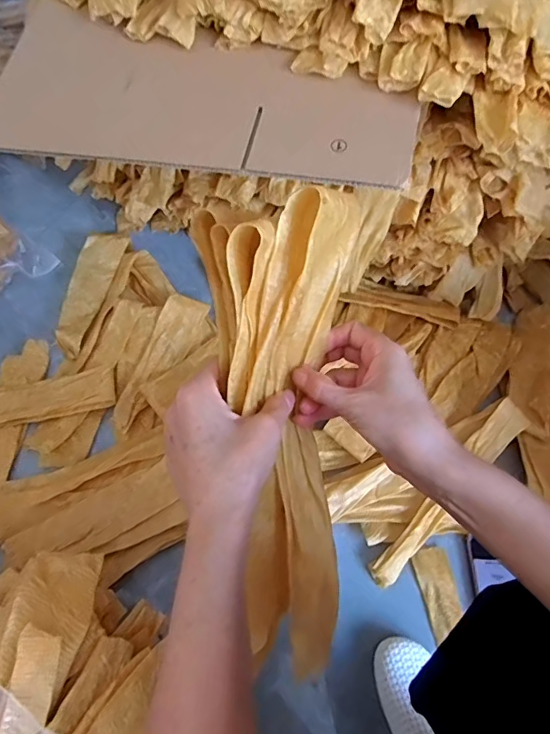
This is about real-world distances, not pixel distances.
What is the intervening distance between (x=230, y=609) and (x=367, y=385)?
16.4 centimetres

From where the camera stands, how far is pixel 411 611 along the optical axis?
0.720 meters

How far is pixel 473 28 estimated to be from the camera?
1.994ft

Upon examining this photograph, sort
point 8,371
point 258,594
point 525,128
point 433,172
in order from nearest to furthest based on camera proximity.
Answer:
point 258,594, point 525,128, point 433,172, point 8,371

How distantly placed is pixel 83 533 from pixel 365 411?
1.932 feet

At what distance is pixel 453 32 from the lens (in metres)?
0.619

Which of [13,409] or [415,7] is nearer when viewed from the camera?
[415,7]

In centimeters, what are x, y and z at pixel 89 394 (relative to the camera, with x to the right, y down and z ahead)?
(-33.2, 4.9, 85.4)

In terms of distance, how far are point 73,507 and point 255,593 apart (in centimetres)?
48.9

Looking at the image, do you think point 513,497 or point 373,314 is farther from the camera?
point 373,314

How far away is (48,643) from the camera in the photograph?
477 millimetres

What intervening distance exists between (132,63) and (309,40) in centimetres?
26.0

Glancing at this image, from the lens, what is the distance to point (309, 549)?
0.382m

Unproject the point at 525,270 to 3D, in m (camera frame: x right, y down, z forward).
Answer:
(0.558, -0.214, 1.063)

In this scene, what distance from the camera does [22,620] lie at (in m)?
0.494

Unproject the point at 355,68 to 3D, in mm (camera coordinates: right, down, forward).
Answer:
(106, -393, 627)

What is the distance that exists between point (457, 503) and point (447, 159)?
2.222ft

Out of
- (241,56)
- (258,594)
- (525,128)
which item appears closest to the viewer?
(258,594)

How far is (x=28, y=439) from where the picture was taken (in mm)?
822

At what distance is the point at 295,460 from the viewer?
37.9cm

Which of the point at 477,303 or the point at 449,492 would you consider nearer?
the point at 449,492

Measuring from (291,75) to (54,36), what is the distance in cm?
33.6

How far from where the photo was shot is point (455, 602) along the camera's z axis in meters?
0.715
